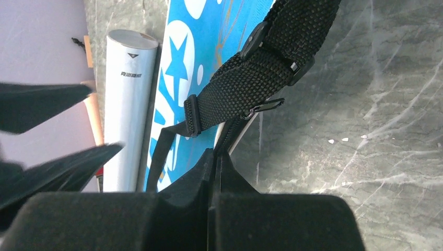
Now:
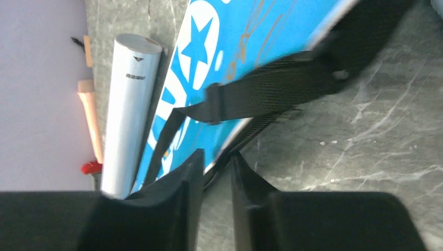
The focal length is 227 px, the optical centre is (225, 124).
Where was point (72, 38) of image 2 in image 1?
[73, 39]
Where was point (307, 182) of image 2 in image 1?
[315, 186]
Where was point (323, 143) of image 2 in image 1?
[332, 141]
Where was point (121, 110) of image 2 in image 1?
[117, 110]
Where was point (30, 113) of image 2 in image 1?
hidden
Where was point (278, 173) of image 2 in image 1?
[282, 176]
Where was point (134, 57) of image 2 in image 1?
[128, 53]
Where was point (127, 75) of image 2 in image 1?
[122, 73]
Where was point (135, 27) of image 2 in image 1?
[131, 23]
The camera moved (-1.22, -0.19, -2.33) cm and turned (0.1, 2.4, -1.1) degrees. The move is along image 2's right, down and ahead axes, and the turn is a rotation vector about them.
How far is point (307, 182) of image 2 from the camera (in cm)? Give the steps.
Match in image 1: (315, 186)
Lens distortion: small
Corrected for the turn = (315, 186) rotated by (-0.1, -2.4, 1.1) degrees = (303, 187)
Disparity in y = 187 - 182 = 5 px, too small to triangulate
Estimated depth ≈ 22.7 cm
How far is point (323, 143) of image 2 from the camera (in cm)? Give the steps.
Match in image 1: (332, 141)
Lens distortion: small
Corrected for the turn = (332, 141) rotated by (-0.1, -2.4, 1.1) degrees = (320, 143)
Disparity in x = 320 - 323 = -3 px, too small to triangulate
Estimated depth ≈ 20.9 cm
